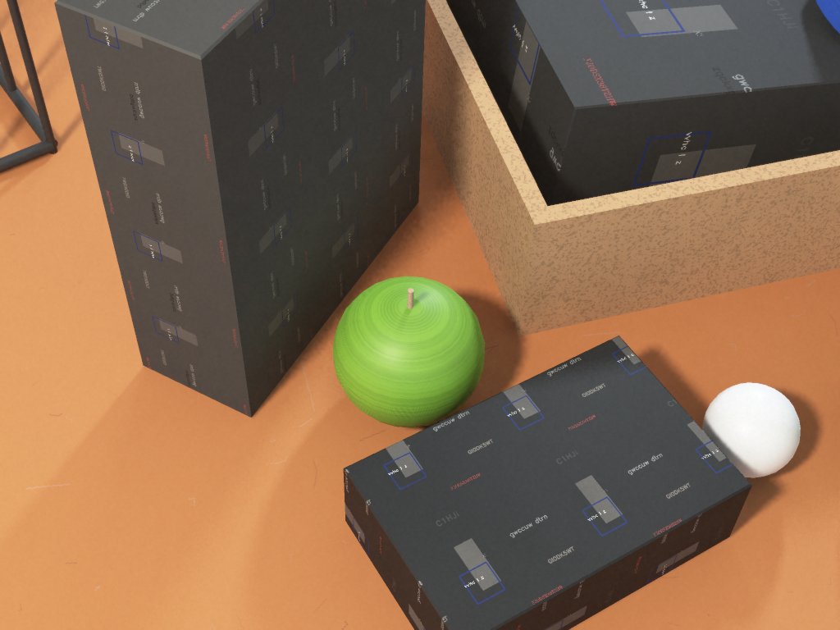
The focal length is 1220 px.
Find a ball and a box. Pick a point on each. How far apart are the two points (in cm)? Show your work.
Ball: pixel (753, 428), depth ≈ 49.7 cm
Box: pixel (544, 499), depth ≈ 46.7 cm
Gap across the image ≈ 9.1 cm
Depth gap = 49.7 − 46.7 = 3.0 cm
Total distance = √(gap across the image² + depth gap²) = √(9.1² + 3.0²) = 9.6 cm
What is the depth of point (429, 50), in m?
0.628
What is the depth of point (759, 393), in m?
0.505
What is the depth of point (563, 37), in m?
0.587
